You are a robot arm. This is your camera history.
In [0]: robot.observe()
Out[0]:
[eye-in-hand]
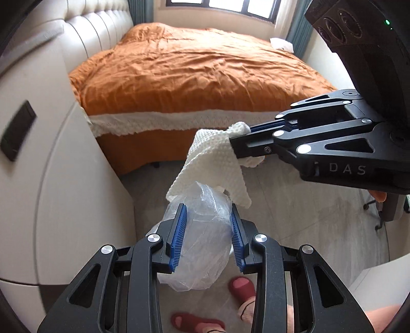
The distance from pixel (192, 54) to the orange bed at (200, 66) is 0.205 meters.
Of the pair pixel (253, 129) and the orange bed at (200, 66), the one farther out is the orange bed at (200, 66).
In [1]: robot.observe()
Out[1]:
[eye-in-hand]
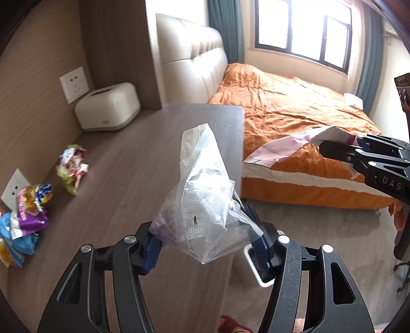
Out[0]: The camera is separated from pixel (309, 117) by 0.099 meters.
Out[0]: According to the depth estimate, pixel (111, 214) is 0.369 meters from the camera.
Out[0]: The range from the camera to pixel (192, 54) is 0.640 meters.
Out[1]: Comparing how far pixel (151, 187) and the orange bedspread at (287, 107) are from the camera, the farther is the orange bedspread at (287, 107).
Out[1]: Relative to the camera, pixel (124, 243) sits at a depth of 0.069 meters.
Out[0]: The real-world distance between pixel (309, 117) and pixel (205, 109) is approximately 0.462 meters.
